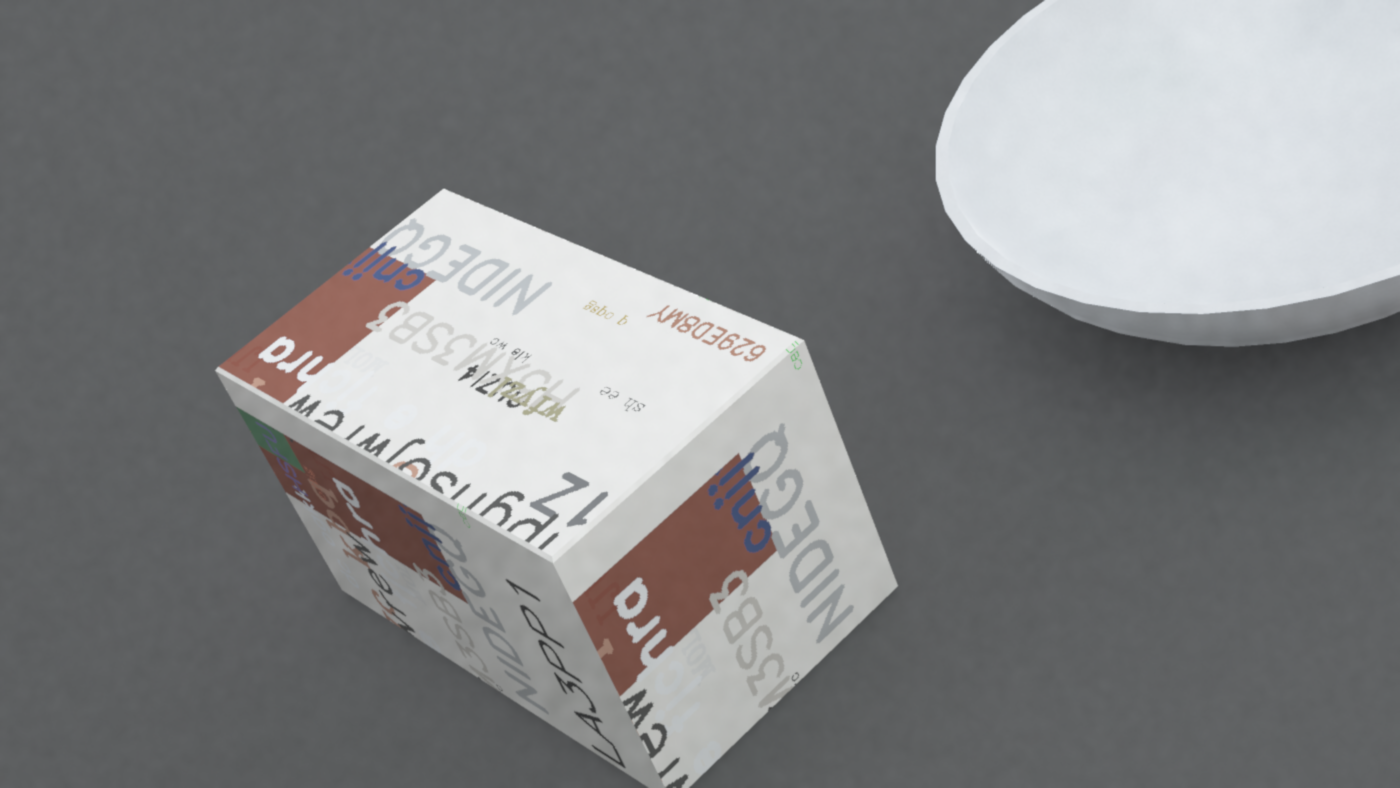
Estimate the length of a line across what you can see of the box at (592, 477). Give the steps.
Real size ≈ 14.4 cm
Endpoints: (309, 295), (842, 638)
Apparent size = √((842 - 309)² + (638 - 295)²) = 634 px
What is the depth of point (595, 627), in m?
0.485
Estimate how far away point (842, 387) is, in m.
0.601
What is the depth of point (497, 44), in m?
0.781
